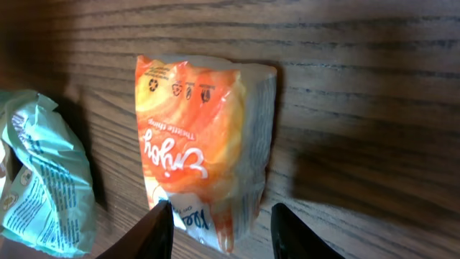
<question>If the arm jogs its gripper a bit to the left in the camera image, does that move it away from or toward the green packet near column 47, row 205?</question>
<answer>toward</answer>
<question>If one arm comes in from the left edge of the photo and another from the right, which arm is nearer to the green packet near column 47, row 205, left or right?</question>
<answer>left</answer>
